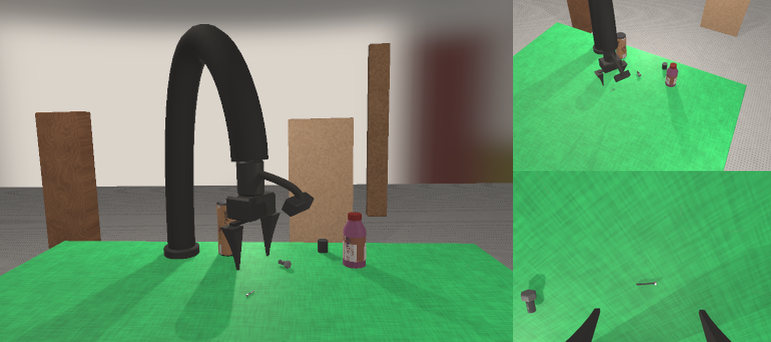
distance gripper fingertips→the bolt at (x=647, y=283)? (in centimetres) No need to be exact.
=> 7 cm
